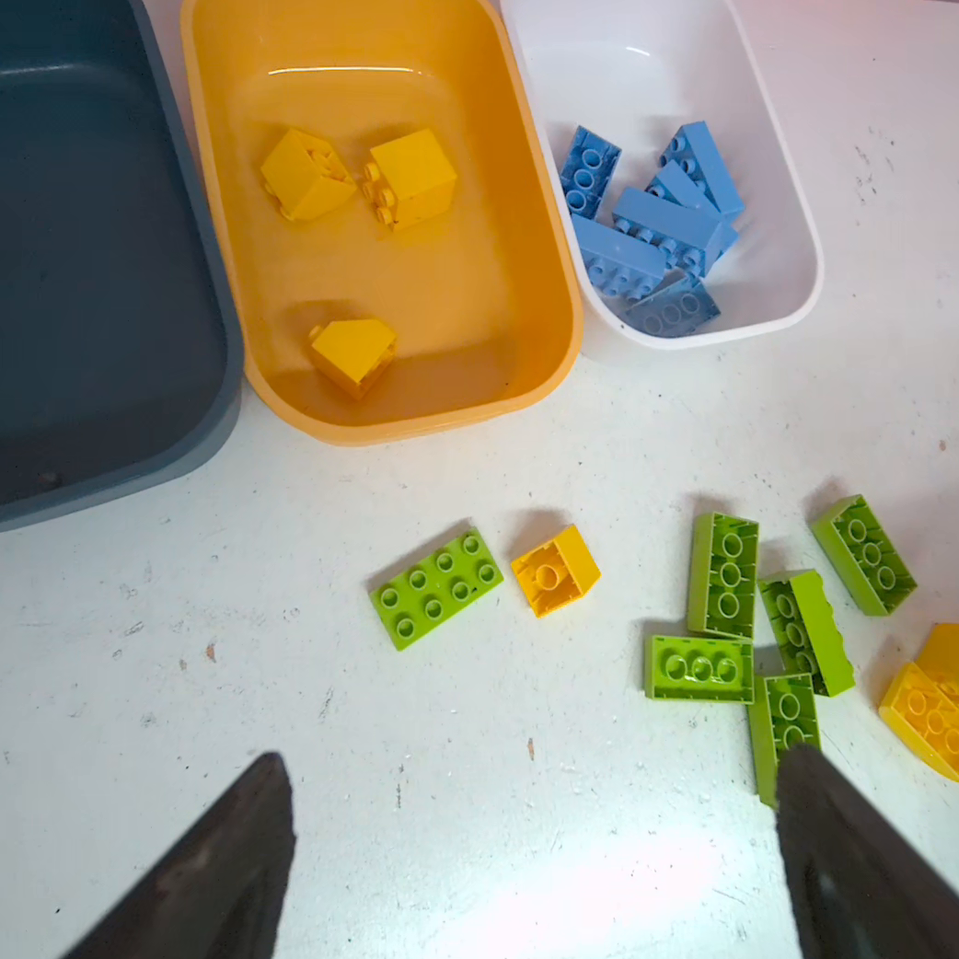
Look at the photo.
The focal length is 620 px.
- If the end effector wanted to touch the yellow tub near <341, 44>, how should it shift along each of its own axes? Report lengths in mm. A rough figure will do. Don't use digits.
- one hundred five millimetres left; one hundred nineteen millimetres up; three hundred sixty-five millimetres forward
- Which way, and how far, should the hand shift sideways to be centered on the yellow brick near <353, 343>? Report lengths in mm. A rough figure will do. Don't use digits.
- eighty-four millimetres left
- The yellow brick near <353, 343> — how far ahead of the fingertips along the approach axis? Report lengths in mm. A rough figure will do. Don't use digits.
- two hundred thirty-nine millimetres
